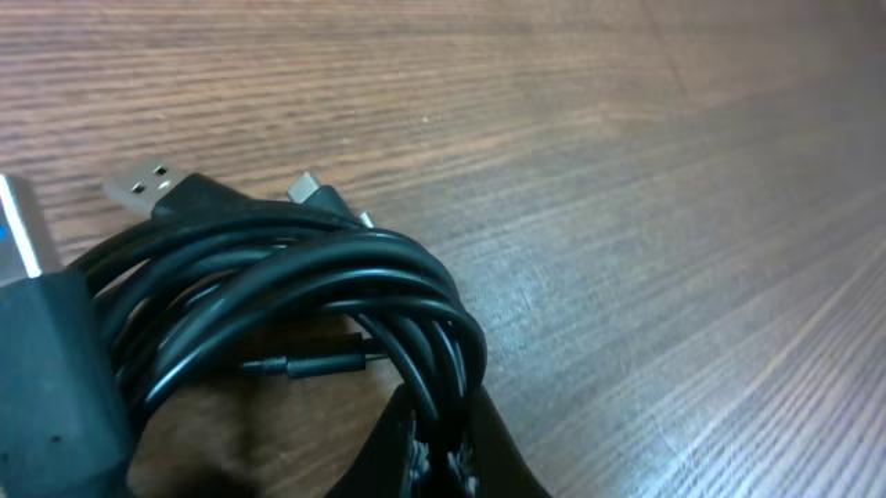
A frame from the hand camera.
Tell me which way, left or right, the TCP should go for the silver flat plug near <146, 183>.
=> Left.
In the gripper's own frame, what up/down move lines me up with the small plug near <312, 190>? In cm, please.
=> 3.7 cm up.
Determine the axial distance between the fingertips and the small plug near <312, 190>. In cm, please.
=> 3.5 cm.
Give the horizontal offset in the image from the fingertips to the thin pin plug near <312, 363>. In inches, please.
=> 1.1 in to the left.
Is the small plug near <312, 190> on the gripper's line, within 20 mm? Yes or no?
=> No.
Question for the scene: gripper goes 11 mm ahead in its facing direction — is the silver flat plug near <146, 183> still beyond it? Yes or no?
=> Yes.
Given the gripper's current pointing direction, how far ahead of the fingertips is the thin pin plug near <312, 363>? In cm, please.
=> 0.9 cm.
